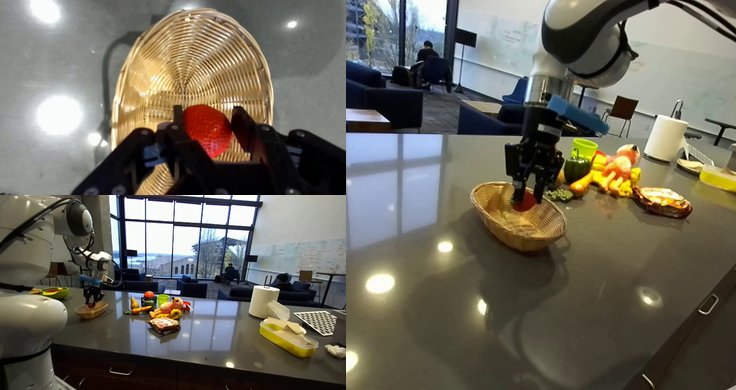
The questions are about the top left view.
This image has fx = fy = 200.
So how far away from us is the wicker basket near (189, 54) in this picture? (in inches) 9.1
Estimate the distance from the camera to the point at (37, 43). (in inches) 7.9
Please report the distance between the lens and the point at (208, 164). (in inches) 3.4
